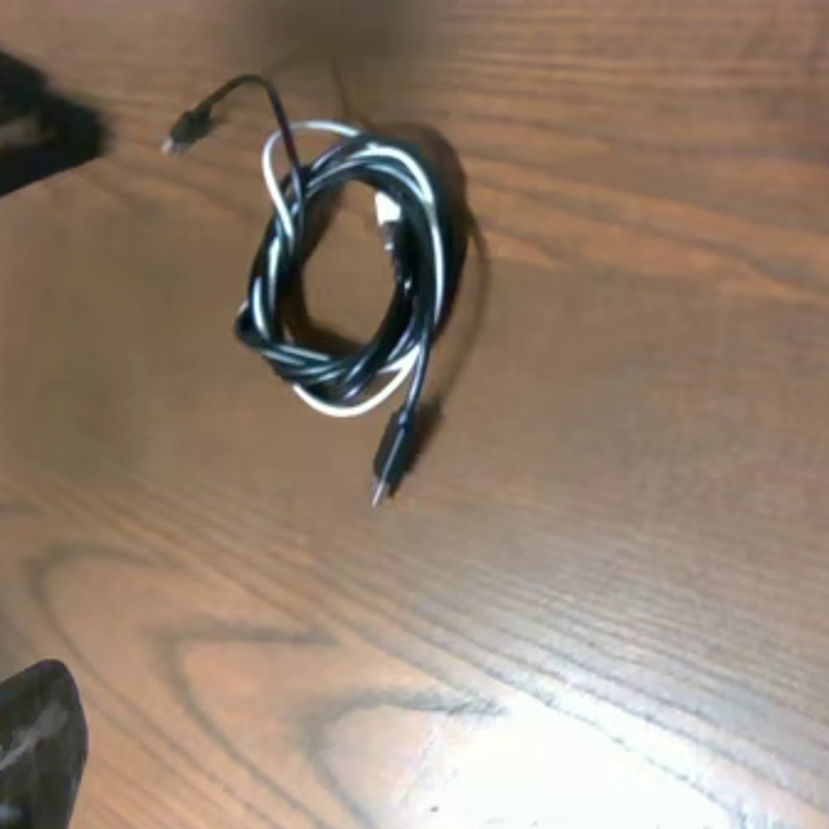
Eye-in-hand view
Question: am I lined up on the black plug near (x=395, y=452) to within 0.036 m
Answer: No.

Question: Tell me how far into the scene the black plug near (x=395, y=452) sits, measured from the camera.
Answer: About 0.341 m.

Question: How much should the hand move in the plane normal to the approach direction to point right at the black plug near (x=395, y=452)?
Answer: 0.025 m left and 0.075 m down.

